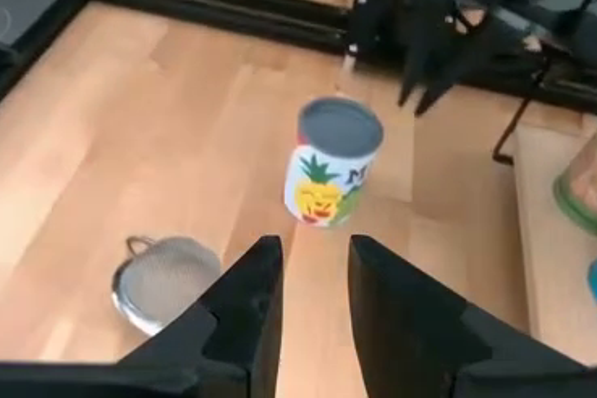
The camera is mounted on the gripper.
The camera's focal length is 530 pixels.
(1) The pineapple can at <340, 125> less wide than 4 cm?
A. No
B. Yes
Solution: A
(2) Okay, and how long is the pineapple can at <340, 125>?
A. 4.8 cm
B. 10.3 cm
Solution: B
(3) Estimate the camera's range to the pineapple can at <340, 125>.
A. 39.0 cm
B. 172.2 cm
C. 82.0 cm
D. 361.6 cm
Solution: A
